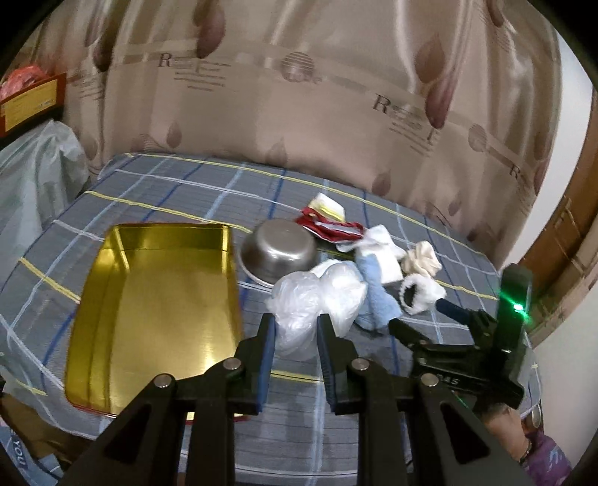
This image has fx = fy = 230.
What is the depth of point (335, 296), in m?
0.135
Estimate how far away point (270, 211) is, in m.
0.428
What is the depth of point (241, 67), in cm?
35.3
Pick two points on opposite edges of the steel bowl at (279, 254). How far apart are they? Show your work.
Actual size ≈ 10.9 cm
Edges: (242, 265), (310, 234)
Size in pixels = √((310 - 242)² + (265 - 234)²) = 75 px
